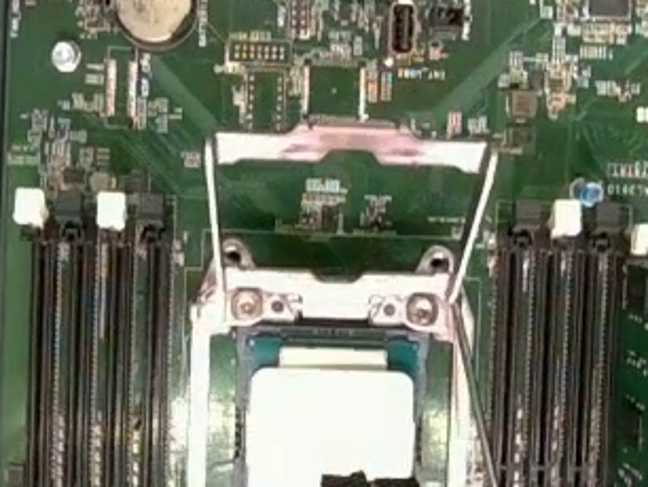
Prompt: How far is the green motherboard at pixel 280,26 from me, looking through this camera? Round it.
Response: It's about 22cm away.

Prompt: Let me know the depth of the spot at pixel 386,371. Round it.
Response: That's 22cm.

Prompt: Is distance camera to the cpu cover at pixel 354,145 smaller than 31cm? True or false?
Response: True

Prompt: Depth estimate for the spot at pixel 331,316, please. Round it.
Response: It's roughly 22cm from the lens.

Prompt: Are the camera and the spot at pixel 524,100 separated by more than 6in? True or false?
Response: True

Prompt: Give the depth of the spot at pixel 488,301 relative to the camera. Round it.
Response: About 23cm from the camera.

